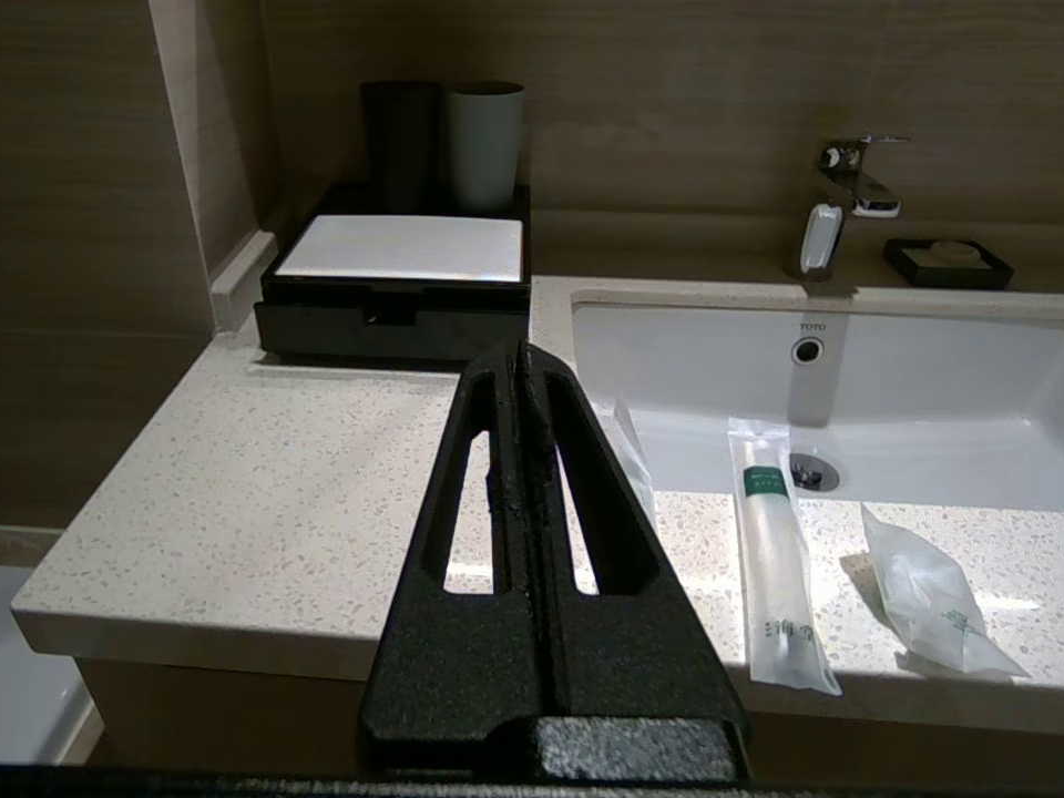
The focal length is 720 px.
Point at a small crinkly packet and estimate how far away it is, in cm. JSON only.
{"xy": [935, 600], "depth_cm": 35.1}
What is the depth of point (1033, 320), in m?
0.68
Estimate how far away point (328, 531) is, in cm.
43.3
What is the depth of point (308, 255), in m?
0.61
